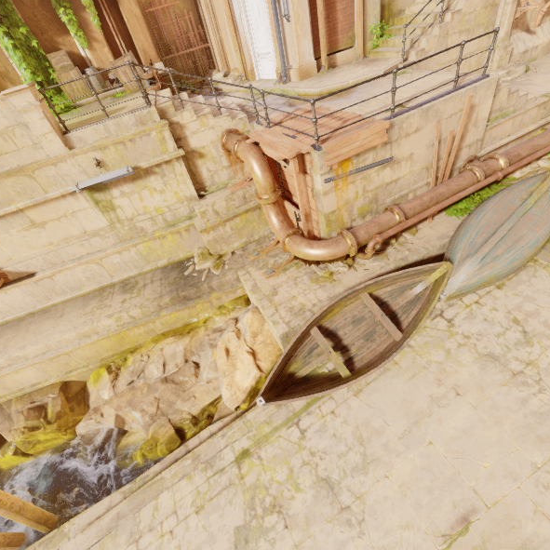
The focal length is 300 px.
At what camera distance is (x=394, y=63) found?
962cm

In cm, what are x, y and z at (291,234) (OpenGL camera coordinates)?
(43, 110, -791)

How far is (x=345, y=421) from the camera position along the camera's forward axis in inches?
268

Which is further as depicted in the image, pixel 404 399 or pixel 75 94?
pixel 75 94

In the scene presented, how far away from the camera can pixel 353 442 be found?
6.51 m

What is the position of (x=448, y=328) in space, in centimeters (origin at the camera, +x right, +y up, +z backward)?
(414, -128, -727)

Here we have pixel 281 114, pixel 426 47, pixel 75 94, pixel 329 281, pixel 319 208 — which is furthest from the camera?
pixel 75 94

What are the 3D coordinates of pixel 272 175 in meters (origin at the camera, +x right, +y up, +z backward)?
(-0.09, 2.64, -7.80)

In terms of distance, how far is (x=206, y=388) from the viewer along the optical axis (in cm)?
892

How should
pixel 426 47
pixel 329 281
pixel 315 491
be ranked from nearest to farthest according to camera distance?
1. pixel 315 491
2. pixel 329 281
3. pixel 426 47

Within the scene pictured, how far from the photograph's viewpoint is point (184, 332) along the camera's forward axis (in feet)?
30.7

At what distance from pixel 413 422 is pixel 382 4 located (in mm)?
13432

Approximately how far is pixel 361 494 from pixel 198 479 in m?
3.75

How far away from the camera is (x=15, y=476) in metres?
9.20

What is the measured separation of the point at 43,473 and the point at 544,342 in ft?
46.8

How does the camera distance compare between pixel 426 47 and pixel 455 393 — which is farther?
pixel 426 47

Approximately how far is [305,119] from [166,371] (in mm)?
8310

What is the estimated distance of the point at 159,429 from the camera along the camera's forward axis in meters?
8.74

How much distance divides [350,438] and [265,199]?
602 cm

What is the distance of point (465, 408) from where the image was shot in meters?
6.21

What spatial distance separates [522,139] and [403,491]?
10.8 m

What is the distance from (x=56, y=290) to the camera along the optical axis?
9.74 metres
